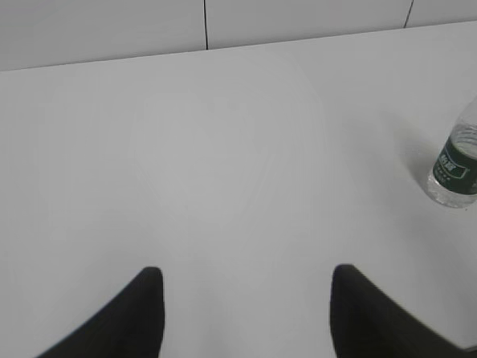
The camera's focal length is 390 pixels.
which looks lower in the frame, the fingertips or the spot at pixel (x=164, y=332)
The spot at pixel (x=164, y=332).

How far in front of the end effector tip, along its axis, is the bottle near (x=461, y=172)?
About 0.303 m.

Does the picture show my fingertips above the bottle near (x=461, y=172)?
Nope.

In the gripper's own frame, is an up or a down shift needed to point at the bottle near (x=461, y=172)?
Down.

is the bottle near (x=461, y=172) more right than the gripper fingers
yep

